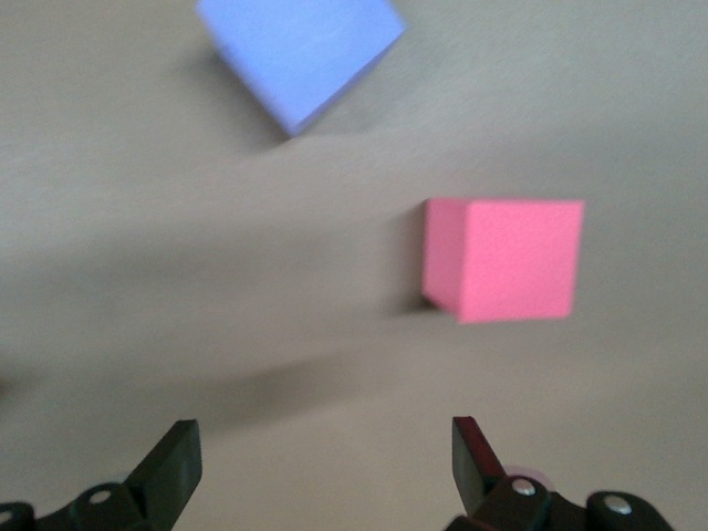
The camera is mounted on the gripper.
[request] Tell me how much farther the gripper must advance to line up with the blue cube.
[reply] 2.7 cm
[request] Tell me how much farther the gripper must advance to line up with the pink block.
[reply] 5.0 cm
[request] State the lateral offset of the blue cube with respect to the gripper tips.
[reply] left 1.2 cm
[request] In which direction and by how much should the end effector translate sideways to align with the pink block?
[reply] right 8.1 cm
